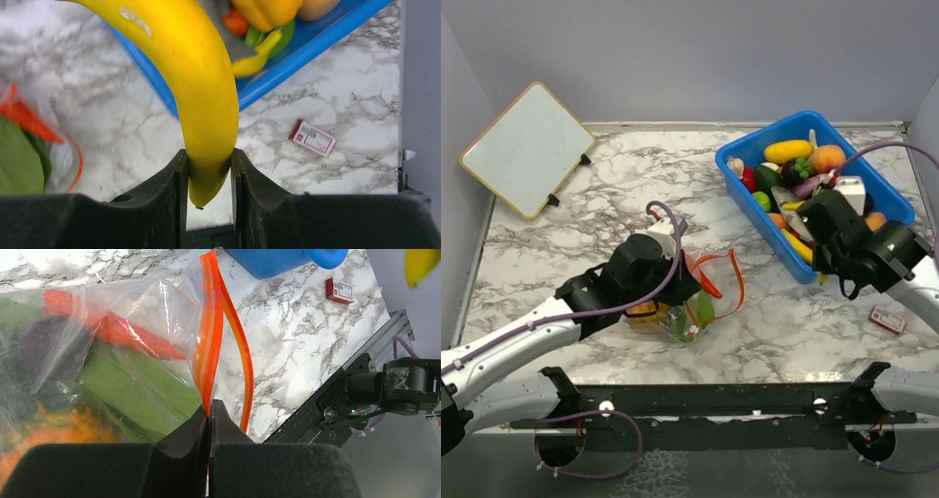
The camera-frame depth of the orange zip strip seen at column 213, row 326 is 128 mm.
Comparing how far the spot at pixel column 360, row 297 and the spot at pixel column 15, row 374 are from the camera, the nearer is the spot at pixel column 15, row 374.
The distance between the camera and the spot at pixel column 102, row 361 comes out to 228 mm.
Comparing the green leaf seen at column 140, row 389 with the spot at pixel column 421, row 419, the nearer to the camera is the green leaf seen at column 140, row 389.
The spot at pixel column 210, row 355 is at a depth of 122 mm.
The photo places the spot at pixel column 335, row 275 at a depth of 469 mm.
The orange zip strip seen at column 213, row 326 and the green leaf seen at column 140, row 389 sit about 135 mm from each other.
